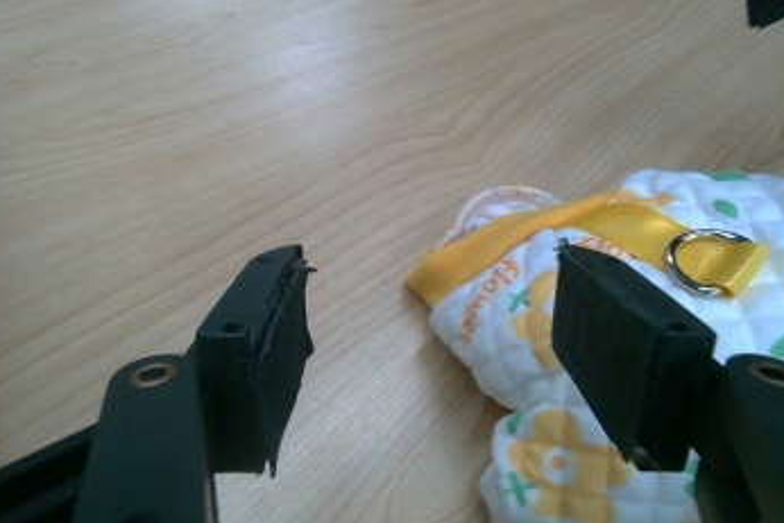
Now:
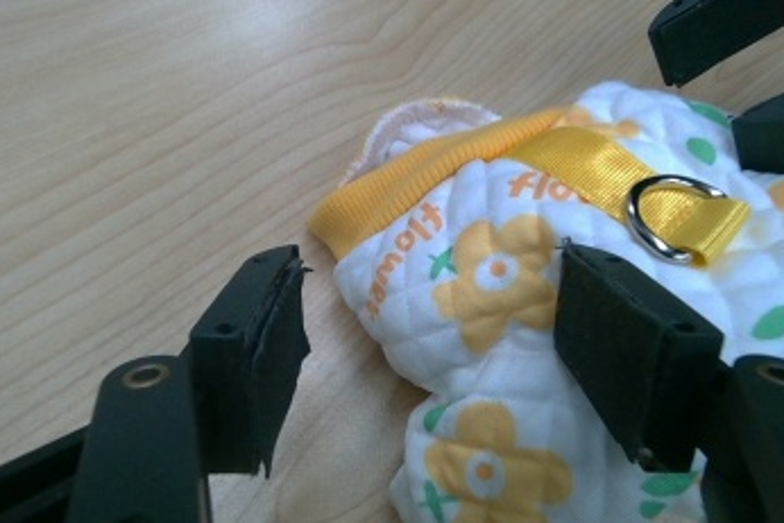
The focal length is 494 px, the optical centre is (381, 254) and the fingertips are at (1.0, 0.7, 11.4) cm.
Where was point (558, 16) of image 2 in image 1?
[604, 115]
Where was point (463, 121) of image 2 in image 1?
[535, 204]
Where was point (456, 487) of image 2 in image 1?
[536, 476]
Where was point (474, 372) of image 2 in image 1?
[547, 381]
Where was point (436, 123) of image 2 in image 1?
[513, 204]
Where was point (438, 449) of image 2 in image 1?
[520, 446]
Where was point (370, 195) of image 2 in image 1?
[460, 255]
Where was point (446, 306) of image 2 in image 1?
[522, 331]
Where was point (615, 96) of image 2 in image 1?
[650, 178]
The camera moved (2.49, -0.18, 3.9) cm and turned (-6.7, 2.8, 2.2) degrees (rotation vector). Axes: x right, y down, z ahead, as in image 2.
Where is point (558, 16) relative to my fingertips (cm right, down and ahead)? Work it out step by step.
Same point in image 1: (604, 115)
Lens distortion: small
Corrected for the turn = (604, 115) rotated by (6.7, -2.8, -2.2) degrees = (577, 46)
Parallax in y = 46 - 16 = 30 px
Pixels from centre = 46 - 254 = -208 px
Depth = (focal length · move down - pixels from centre · move ahead) / parallax = (494 · (-0.18) - (-208) · 3.9) / 30 = (-88.92 - (-811.2)) / 30 = 722.28 / 30 = 24.1 cm
Right of the camera = (x - centre x) · depth / focal length = (558 - 381) · 24.1 / 494 = 8.6 cm
Down from the camera = (y - centre y) · depth / focal length = (16 - 254) · 24.1 / 494 = -11.6 cm
Offset = (right, down, depth) - fingertips = (8.6, -11.6, 24.1) - (1.0, 0.7, 11.4) = (7.6, -12.3, 12.7) cm
Between the fingers? no
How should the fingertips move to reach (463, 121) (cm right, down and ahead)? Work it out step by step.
Same point in image 1: (535, 204)
Lens distortion: small
Corrected for the turn = (535, 204) rotated by (6.7, -2.8, -2.2) degrees = (508, 140)
Parallax in x = 508 - 463 = 45 px
Pixels from centre = 508 - 381 = 127 px
Depth = (focal length · move right - pixels from centre · move ahead) / parallax = (494 · 2.49 - 127 · 3.9) / 45 = (1230.06 - 495.3) / 45 = 734.76 / 45 = 16.3 cm
Right of the camera = (x - centre x) · depth / focal length = (463 - 381) · 16.3 / 494 = 2.7 cm
Down from the camera = (y - centre y) · depth / focal length = (121 - 254) · 16.3 / 494 = -4.4 cm
Offset = (right, down, depth) - fingertips = (2.7, -4.4, 16.3) - (1.0, 0.7, 11.4) = (1.7, -5.1, 4.9) cm
Between the fingers? no
